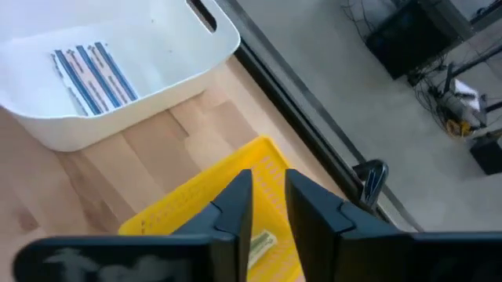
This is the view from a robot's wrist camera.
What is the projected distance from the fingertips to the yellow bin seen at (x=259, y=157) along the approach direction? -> 14.2 cm ahead.
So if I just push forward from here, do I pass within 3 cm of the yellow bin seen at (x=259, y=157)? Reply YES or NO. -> NO
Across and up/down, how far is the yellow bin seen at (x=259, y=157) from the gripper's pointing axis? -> Shift 0.1 cm to the left and 5.3 cm down.
